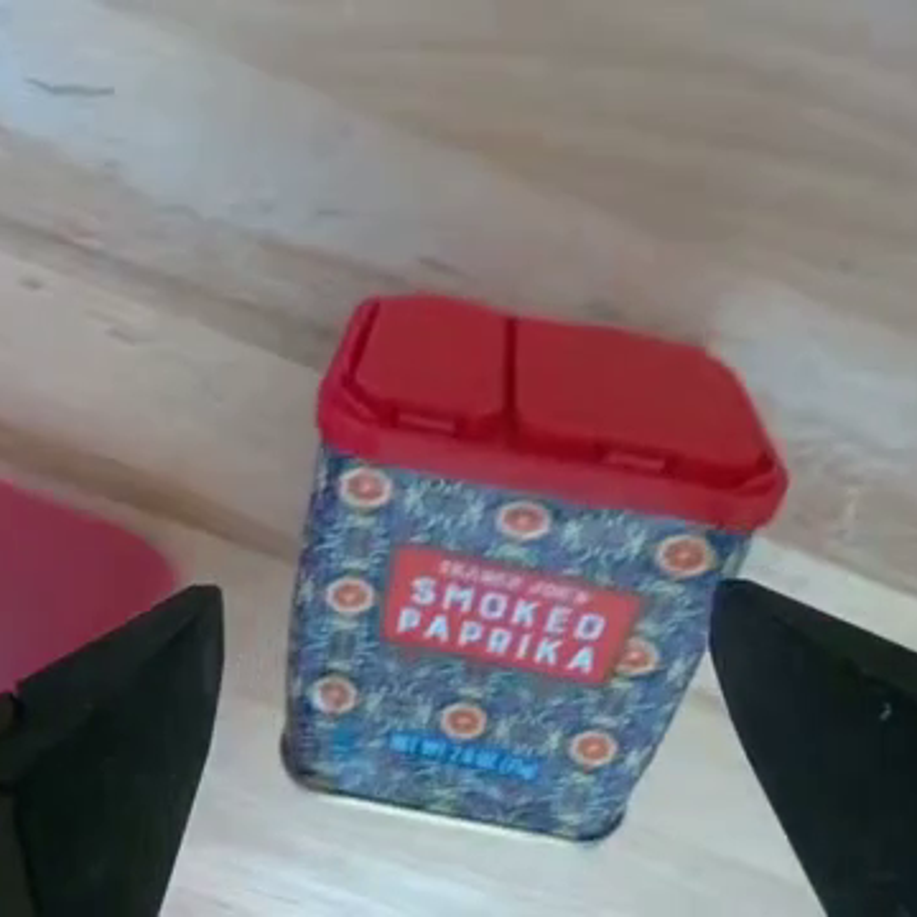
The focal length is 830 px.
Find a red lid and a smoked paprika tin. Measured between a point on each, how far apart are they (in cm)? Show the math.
Red lid: at (592, 416), depth ~ 11.7 cm
Smoked paprika tin: at (551, 480), depth ~ 11.3 cm
Gap in the image plane ~ 1.1 cm
Depth gap = 11.7 - 11.3 = 0.4 cm
Total distance = sqrt(gap in the image plane**2 + depth gap**2) = sqrt(1.1**2 + 0.4**2) = 1.2 cm
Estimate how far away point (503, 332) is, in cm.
13.6
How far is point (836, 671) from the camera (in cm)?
8.0
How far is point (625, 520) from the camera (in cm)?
11.5
